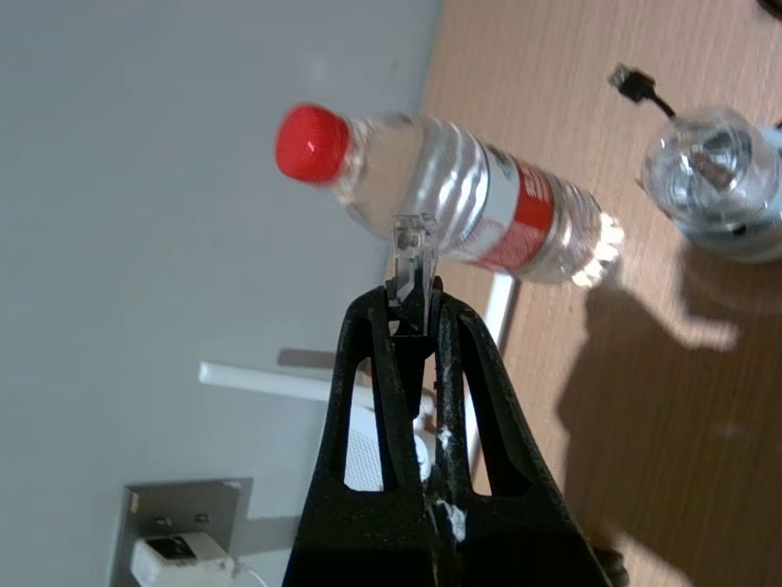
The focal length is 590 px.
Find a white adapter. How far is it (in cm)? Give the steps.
Location: (181, 566)
Endpoints: (133, 574), (233, 560)
Apparent size = √((233 - 133)² + (574 - 560)²) = 101 px
Actual size ≈ 7.3 cm
Distance from the camera = focal length · actual size / apparent size = 590 · 7.3 / 101 = 42.6 cm
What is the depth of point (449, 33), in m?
0.52
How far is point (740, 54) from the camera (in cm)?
32.7
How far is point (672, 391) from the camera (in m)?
0.34
